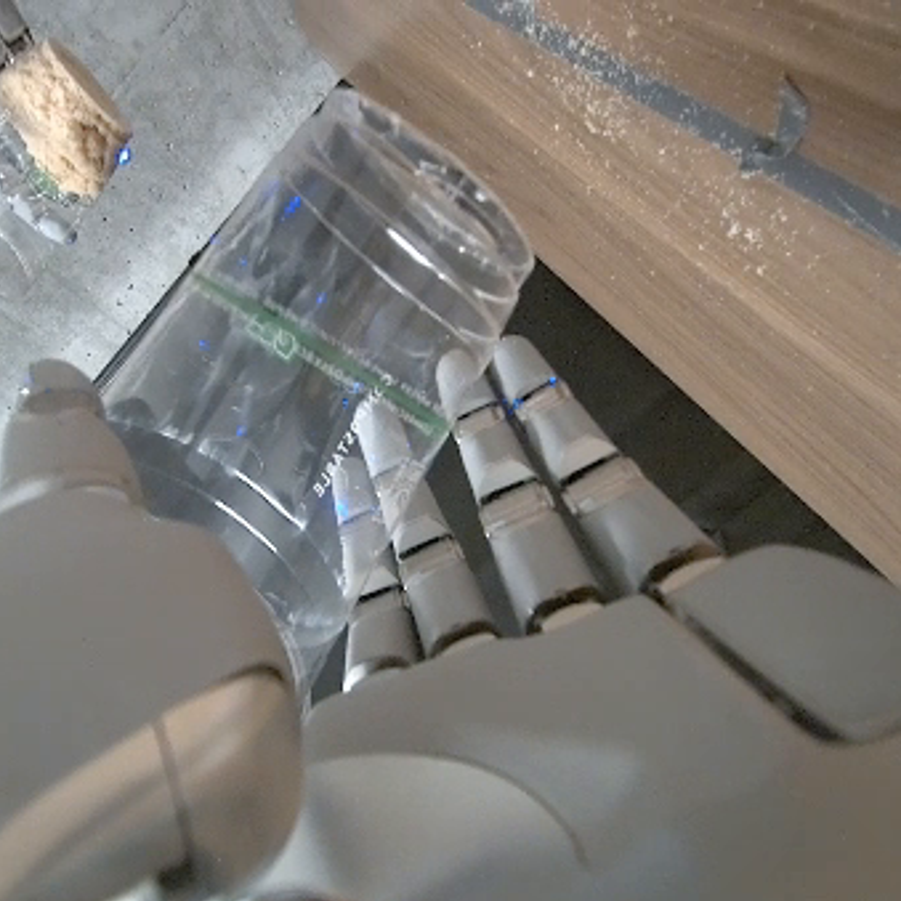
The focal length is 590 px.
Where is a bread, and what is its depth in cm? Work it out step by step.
Position in the image: (51, 97)
Edges: (27, 149), (101, 87)
Span in pixels = sqrt((101 - 27)^2 + (149 - 87)^2) = 97 px
Real span ≈ 5.5 cm
Distance from the camera = focal length * real span / span in pixels = 590 * 5.5 / 97 = 33.5 cm
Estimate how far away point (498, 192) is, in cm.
55.0
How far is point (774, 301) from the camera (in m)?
0.291
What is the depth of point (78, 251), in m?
0.916
